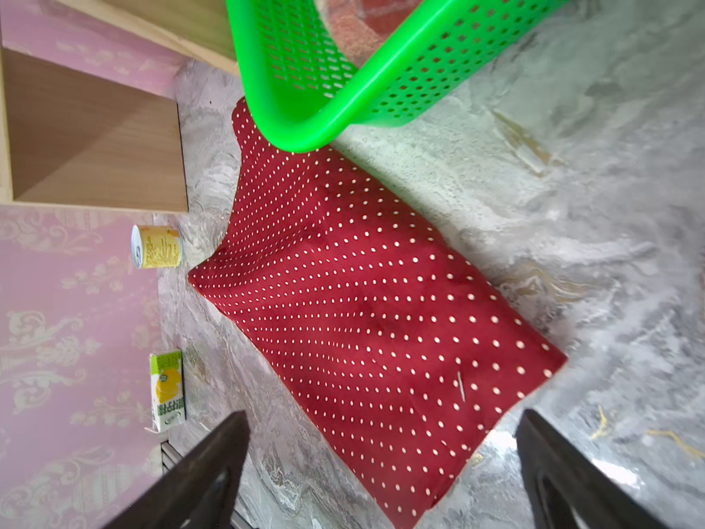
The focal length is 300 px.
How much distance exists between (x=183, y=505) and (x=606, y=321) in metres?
0.191

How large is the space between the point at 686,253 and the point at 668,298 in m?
0.021

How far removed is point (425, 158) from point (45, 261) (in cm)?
79.7

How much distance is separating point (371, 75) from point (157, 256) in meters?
0.574

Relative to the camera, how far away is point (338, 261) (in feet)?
0.849

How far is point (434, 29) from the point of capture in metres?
0.111

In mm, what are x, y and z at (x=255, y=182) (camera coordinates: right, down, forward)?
(-115, -93, 369)

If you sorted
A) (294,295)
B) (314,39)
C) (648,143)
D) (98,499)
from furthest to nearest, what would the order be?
(98,499)
(294,295)
(314,39)
(648,143)

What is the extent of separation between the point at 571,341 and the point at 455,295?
6.8 cm

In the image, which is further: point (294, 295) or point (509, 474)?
point (294, 295)

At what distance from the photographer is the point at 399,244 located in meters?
0.210

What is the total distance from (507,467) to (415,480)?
65 mm

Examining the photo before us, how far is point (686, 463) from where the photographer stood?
0.128 meters

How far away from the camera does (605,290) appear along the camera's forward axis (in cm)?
14.7

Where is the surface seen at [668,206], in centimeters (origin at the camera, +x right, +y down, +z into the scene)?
(15.1, -2.6, 12.8)

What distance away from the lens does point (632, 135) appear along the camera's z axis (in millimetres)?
136

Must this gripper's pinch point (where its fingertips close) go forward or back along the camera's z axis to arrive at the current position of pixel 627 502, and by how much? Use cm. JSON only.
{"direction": "back", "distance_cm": 3.8}

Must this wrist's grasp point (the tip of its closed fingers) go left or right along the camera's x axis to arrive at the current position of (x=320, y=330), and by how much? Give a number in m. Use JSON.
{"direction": "left", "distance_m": 0.039}

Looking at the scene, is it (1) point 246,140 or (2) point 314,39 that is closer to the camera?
(2) point 314,39

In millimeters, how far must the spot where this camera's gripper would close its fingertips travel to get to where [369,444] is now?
170

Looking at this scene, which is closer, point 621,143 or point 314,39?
point 621,143

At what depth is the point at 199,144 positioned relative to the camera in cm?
51.9

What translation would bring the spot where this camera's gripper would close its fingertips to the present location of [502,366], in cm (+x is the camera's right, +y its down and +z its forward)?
(7.9, 0.7, 7.2)

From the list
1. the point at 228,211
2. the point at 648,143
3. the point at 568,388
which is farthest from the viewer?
the point at 228,211

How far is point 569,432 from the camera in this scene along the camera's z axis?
16.2 centimetres

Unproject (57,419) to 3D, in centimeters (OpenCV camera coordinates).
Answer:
(-58.4, 28.7, 65.0)

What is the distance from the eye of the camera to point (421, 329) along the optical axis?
204 millimetres
